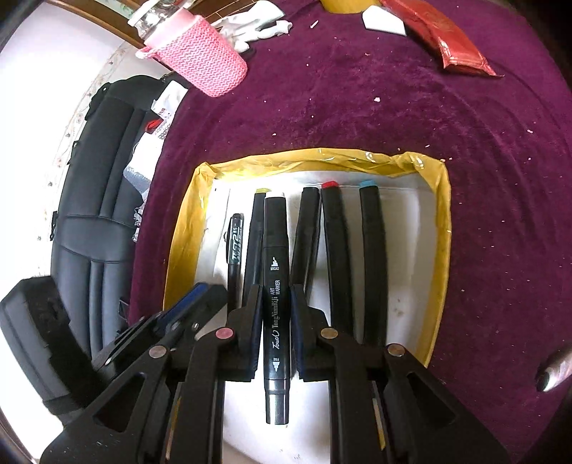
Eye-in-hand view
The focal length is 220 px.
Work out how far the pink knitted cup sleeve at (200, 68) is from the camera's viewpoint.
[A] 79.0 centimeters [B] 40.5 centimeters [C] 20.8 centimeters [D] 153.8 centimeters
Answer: C
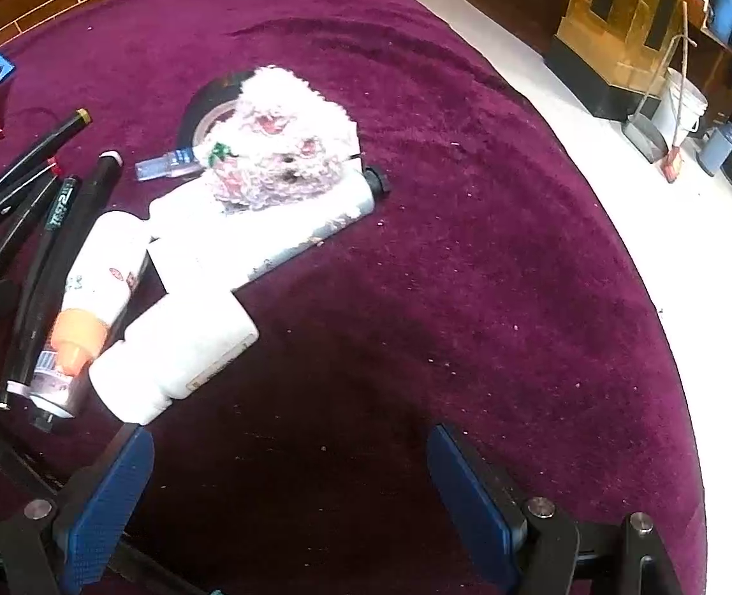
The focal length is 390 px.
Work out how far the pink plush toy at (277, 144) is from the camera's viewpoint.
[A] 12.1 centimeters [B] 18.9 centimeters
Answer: A
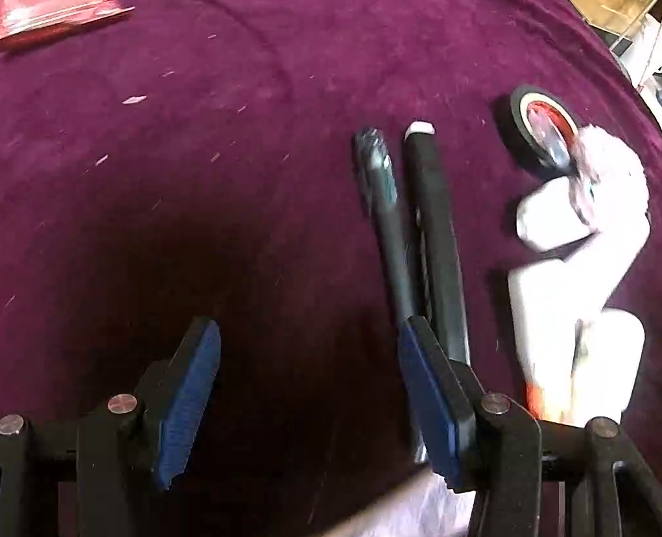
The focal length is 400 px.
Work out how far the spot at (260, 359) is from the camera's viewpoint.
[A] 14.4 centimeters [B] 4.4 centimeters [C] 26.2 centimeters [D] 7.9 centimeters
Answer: A
